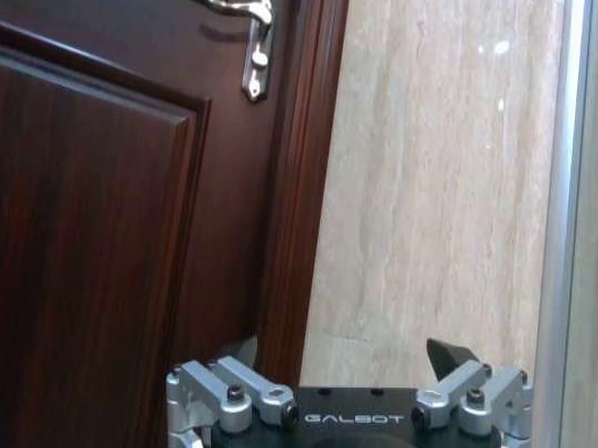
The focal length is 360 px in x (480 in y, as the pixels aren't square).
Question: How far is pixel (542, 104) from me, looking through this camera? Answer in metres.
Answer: About 0.710 metres from the camera.

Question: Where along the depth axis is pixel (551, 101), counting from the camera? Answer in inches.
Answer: Estimated at 28.3 inches.

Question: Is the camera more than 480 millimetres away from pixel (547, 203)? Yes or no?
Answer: yes

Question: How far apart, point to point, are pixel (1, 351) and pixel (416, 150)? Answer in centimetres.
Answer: Around 68.5 centimetres.

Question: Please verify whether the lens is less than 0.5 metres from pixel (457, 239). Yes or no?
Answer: no

